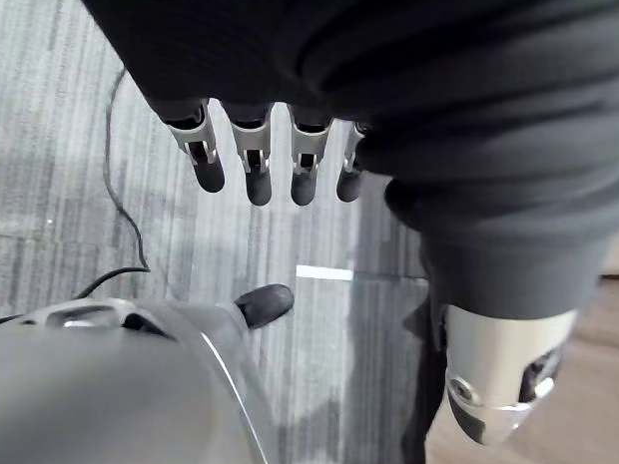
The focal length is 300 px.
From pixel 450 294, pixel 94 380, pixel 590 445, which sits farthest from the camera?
pixel 590 445

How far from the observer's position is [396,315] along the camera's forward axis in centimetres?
68.0

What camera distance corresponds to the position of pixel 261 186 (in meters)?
0.191

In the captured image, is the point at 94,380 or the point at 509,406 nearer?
the point at 509,406

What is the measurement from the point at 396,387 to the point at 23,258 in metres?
0.750

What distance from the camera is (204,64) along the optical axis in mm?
73

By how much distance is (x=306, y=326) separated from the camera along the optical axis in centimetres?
62.0

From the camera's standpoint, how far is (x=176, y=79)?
0.081 m

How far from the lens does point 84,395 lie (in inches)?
4.77

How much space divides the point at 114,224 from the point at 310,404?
0.510 m

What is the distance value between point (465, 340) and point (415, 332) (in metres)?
0.692

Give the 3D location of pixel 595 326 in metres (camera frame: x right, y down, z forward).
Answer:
(0.313, 0.104, 0.315)

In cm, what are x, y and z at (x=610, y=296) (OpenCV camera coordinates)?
(31.7, 6.8, 30.4)

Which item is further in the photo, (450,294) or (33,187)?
(33,187)

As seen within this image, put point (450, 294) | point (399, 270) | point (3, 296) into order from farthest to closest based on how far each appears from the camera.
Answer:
1. point (399, 270)
2. point (3, 296)
3. point (450, 294)

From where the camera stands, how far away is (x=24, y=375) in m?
0.118

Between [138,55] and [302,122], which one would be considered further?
[302,122]

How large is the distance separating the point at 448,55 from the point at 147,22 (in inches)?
2.31

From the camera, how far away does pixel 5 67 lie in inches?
21.29

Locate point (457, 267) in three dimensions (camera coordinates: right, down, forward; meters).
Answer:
(0.031, 0.008, 0.062)

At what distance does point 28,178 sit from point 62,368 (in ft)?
1.858

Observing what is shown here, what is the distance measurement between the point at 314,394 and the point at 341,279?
241 millimetres

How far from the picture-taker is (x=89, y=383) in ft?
0.420
